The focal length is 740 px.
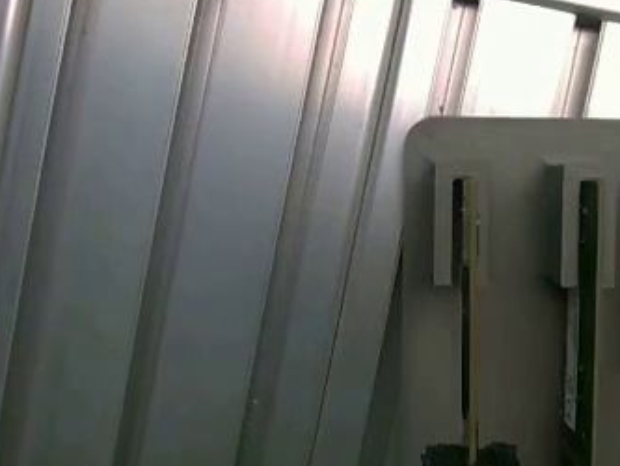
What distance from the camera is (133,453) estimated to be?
25.1 centimetres

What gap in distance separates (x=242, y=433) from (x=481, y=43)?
0.148m

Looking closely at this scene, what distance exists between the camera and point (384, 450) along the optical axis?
23.9 centimetres

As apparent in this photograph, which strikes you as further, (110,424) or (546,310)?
(110,424)

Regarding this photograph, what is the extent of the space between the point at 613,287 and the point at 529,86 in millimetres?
69

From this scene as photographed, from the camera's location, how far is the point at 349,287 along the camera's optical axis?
238 mm

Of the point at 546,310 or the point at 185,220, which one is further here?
the point at 185,220

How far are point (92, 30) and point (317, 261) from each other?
4.09 inches

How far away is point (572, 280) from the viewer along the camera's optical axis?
199 millimetres

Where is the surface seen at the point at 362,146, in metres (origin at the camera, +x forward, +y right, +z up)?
(0.235, 0.017, 0.028)

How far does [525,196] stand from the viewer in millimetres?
221

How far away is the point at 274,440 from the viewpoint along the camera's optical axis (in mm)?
244

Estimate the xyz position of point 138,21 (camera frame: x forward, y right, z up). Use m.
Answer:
(0.243, -0.054, 0.068)

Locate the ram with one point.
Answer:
[470,323]

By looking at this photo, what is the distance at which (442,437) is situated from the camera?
0.748 feet

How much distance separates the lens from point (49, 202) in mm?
250

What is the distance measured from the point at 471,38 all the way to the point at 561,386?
114 millimetres
